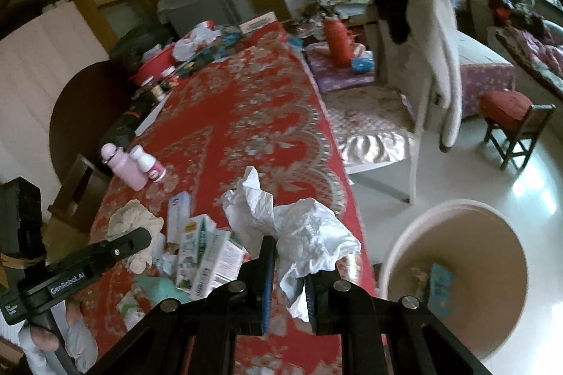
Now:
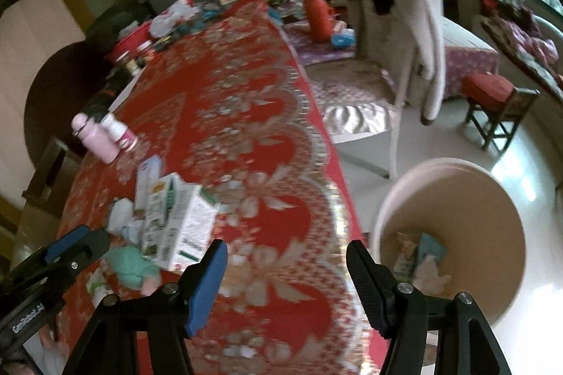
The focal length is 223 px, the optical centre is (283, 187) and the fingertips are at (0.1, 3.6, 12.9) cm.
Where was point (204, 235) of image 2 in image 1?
[233, 273]
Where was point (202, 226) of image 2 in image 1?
[231, 265]
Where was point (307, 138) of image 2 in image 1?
[327, 185]
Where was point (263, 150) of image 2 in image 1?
[287, 196]
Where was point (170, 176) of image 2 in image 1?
[202, 217]
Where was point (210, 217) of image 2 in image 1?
[238, 257]
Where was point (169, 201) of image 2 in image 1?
[201, 241]
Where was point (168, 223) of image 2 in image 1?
[201, 263]
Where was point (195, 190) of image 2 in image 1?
[225, 236]
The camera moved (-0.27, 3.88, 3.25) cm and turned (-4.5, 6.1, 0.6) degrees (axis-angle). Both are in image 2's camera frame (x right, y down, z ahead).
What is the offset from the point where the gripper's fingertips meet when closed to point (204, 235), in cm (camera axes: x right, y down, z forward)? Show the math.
Match in image 1: (233, 273)
Lens distortion: too large to triangulate
Estimated depth ≈ 25.4 cm
Right of the camera ≈ -9.6 cm
Down from the camera ≈ 5.7 cm
From the fingertips = (right, down, depth) − fingertips = (-9.6, 5.7, 25.4) − (0.1, 3.6, 12.9) = (-9.7, 2.1, 12.5) cm
Is that point where the fingertips would close? no
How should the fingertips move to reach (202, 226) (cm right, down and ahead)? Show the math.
Match in image 1: (231, 265)
Lens distortion: too large to triangulate
Estimated depth ≈ 25.1 cm
Right of the camera ≈ -9.6 cm
Down from the camera ≈ 4.6 cm
From the fingertips = (right, down, depth) − fingertips = (-9.6, 4.6, 25.1) − (0.1, 3.6, 12.9) = (-9.7, 1.0, 12.2) cm
Is that point where the fingertips would close? no
